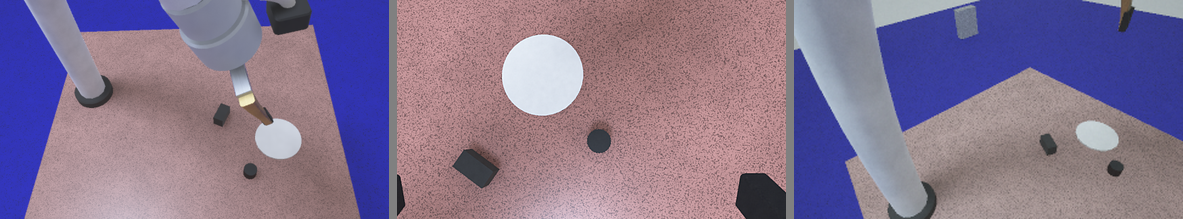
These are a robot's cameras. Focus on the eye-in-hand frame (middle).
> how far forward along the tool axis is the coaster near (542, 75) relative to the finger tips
0.299 metres
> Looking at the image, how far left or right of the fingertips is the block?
0.102 metres to the left
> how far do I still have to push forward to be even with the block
0.240 metres
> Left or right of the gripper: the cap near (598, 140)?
Right
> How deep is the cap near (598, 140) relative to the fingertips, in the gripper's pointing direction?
0.247 metres
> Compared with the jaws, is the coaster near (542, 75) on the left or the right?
Left
